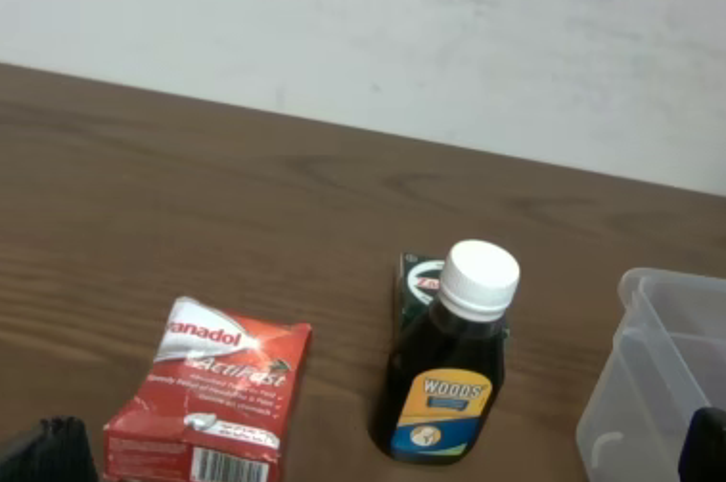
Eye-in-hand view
Relative to the jaws, the side-to-side position of the dark bottle is 3.2 cm right.
The Euclidean distance from the gripper fingertips to the white cap is 15.7 cm.
The red-and-white Panadol box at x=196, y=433 lies at roughly 24.6 cm from the camera.
